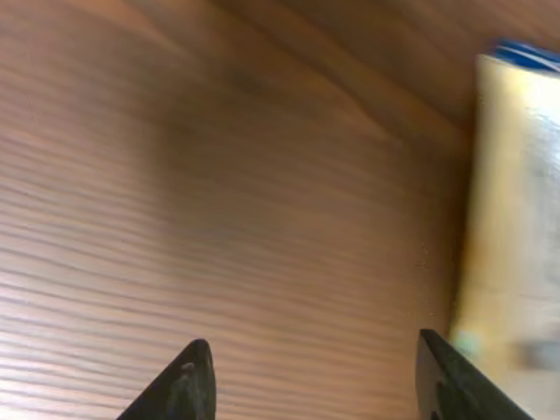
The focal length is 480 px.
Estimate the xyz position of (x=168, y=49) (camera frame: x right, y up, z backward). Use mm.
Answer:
(-39, 57, -168)

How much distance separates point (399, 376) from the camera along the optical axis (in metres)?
0.218

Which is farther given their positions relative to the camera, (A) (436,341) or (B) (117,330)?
(B) (117,330)

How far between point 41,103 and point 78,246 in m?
0.048

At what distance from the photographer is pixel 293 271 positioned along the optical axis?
0.193 m

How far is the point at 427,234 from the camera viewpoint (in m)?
0.216

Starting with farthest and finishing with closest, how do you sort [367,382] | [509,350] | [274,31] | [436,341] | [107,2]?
[509,350]
[367,382]
[274,31]
[107,2]
[436,341]

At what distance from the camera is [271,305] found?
0.191m

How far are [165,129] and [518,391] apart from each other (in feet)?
0.728

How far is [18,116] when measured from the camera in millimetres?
154

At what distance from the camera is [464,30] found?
21.3 centimetres

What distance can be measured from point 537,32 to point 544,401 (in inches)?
7.78

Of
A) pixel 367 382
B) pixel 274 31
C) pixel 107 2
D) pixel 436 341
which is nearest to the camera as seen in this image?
pixel 436 341

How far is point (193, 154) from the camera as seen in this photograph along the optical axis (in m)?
0.175

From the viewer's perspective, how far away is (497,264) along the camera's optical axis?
9.19 inches

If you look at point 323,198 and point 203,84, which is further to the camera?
point 323,198

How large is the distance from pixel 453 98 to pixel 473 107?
0.47 inches

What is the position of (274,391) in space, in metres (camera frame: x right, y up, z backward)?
(-0.002, -0.074, -0.195)

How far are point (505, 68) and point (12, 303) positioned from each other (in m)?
0.230

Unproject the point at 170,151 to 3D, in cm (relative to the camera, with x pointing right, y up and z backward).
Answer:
(-3.9, 2.1, -17.2)

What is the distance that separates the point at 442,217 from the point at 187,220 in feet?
0.385

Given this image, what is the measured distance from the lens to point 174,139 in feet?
0.564

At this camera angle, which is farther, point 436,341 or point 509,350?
point 509,350
